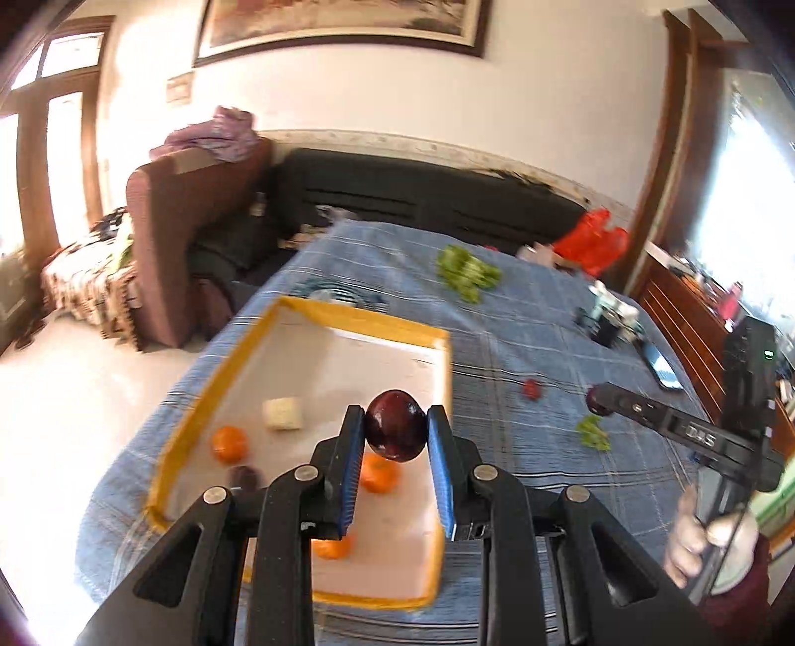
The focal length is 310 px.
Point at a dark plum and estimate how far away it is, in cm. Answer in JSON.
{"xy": [395, 425], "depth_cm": 11.0}
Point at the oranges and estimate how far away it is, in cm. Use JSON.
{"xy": [229, 444], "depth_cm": 23.0}
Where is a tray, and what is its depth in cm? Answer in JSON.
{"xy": [303, 308], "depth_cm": 39.9}
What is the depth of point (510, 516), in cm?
6.2
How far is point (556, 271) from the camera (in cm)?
72.5
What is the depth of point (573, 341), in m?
0.486
